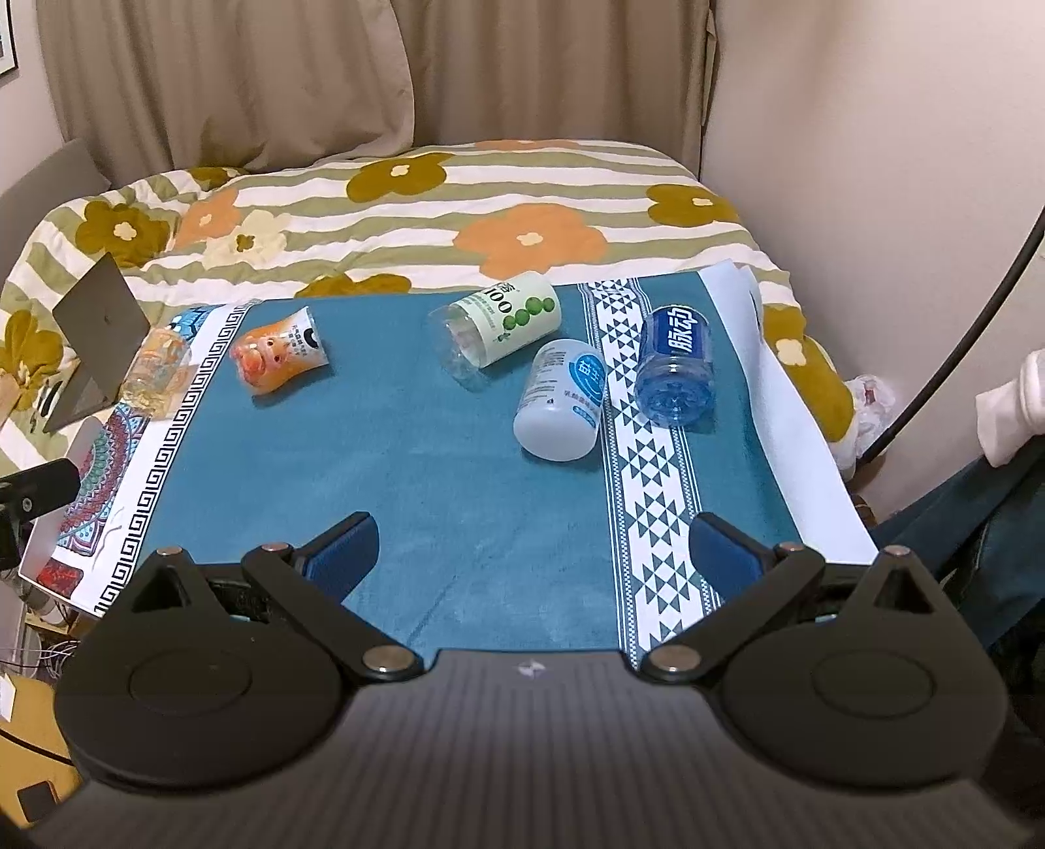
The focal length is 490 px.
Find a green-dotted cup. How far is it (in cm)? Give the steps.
Position in the image: (500, 324)
Edges: (435, 349), (556, 296)
Span in the image = sqrt((556 - 435)**2 + (349 - 296)**2) = 132 px
True span ~ 11.5 cm
Depth = focal length * true span / span in the image = 490 * 11.5 / 132 = 42.7 cm
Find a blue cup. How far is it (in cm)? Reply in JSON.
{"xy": [676, 366], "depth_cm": 34.8}
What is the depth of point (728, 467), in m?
0.36
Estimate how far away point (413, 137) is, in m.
1.17
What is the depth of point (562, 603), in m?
0.29
